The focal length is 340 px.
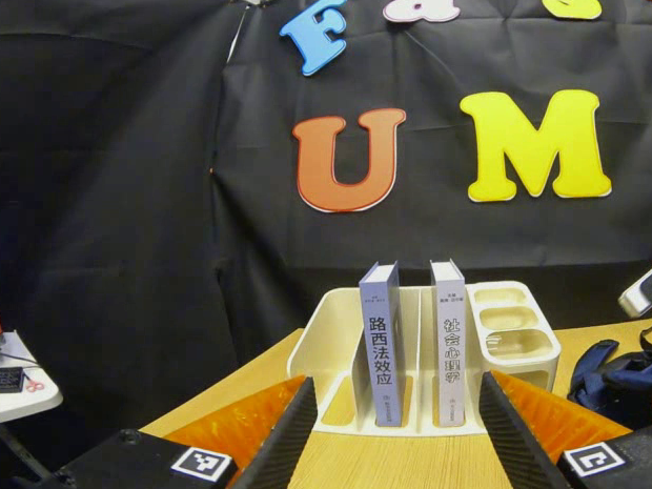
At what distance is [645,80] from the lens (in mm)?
408

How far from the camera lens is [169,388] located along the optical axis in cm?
76.9

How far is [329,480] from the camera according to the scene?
0.276 m

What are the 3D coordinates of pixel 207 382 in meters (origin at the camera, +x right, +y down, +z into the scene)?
(-0.367, 0.445, 0.856)

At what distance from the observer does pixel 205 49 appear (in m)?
0.861

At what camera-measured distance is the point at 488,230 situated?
2.166 ft

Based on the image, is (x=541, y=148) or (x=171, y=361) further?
(x=171, y=361)

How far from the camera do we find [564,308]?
0.584 meters

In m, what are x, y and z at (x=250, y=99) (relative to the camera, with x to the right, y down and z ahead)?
(-0.245, -0.478, 0.889)

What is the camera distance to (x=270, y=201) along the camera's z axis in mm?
860

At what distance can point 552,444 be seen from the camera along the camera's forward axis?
0.229 feet

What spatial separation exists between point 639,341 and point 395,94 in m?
0.861

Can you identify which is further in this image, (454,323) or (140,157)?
(140,157)

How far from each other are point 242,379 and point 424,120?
74.2 centimetres

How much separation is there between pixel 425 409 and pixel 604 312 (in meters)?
0.515

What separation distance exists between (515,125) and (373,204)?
0.395 metres

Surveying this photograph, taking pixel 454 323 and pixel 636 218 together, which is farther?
pixel 636 218
